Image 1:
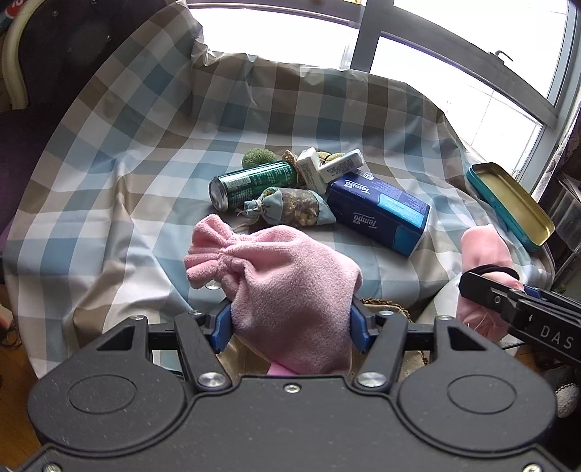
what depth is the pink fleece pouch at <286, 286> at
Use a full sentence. The z-distance from the camera to the pink fleece pouch at <286, 286> is 0.117 meters.
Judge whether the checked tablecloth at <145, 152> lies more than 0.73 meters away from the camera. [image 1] no
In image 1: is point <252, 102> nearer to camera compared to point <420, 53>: yes
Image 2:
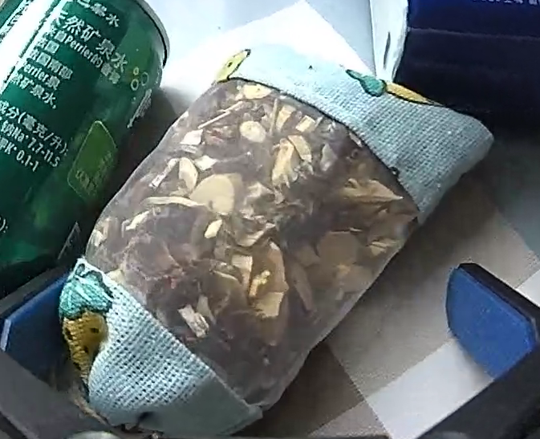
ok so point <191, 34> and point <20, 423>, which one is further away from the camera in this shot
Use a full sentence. Checking point <191, 34> against point <20, 423>, the farther from the camera turns out to be point <191, 34>.
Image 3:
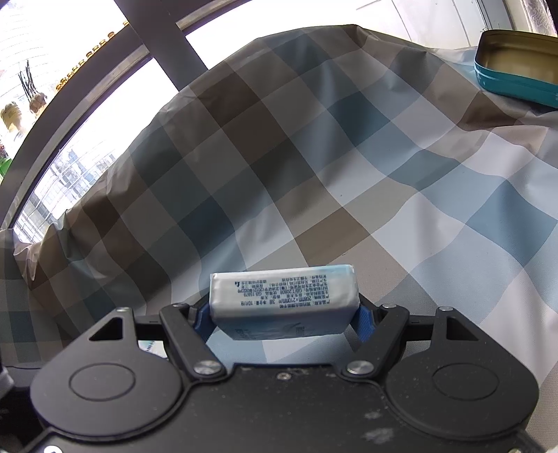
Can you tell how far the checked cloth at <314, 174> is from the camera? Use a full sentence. Relative to the camera, the checked cloth at <314, 174> sits at a depth of 0.315 meters.
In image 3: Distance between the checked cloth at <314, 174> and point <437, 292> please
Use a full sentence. From the checked cloth at <314, 174> to point <437, 292> it is 0.210 meters.
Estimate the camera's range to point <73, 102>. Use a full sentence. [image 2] Relative to the camera, point <73, 102> sits at a depth of 0.144 meters.
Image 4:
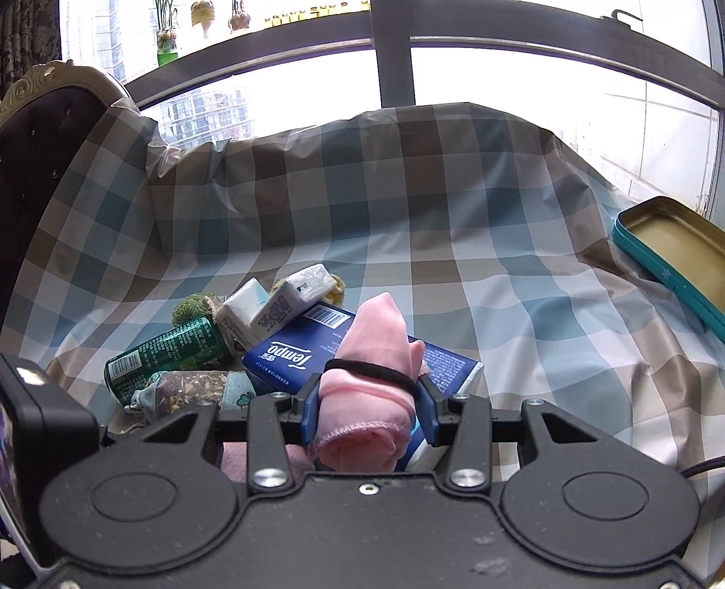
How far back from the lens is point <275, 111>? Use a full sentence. The camera depth at point <275, 111> is 0.698 meters.
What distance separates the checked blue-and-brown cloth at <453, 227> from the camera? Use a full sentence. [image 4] Seen from the camera, the checked blue-and-brown cloth at <453, 227> lies at a depth of 0.502 meters.
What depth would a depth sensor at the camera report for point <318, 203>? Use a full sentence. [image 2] Seen from the camera, point <318, 203> lies at a depth of 0.137 meters.
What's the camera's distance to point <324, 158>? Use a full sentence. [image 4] Measured from the camera, point <324, 158> is 0.501 meters away.
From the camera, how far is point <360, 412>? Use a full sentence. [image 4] Point <360, 412> sits 0.106 meters from the camera.
